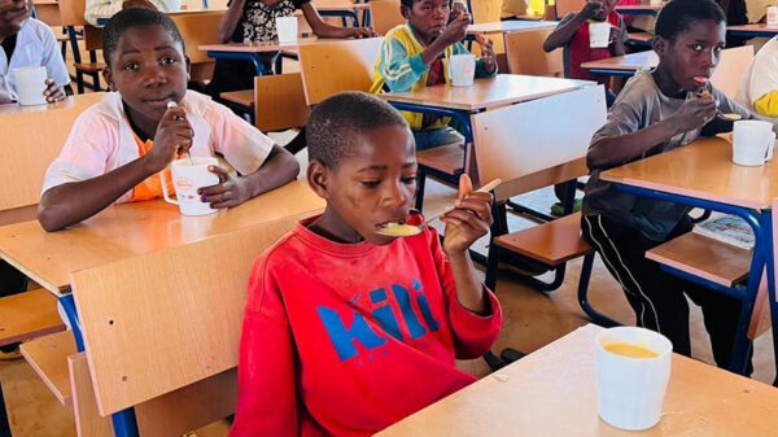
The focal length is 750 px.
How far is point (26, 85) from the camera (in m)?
2.594
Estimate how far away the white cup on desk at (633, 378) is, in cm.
82.0
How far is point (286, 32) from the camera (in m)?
3.936
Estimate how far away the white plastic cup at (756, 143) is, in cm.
194.5
